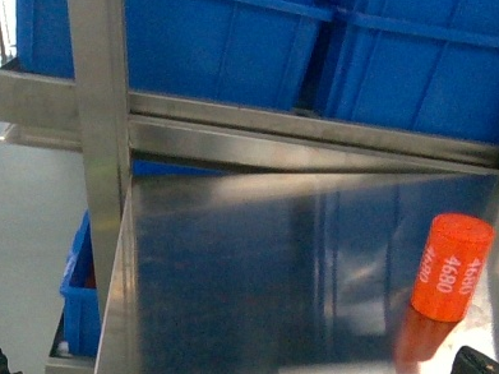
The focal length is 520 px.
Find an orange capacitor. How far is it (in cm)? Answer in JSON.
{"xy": [461, 240], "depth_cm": 40.9}
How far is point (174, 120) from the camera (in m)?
0.74
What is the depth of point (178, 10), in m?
0.76
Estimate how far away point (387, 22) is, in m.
0.71
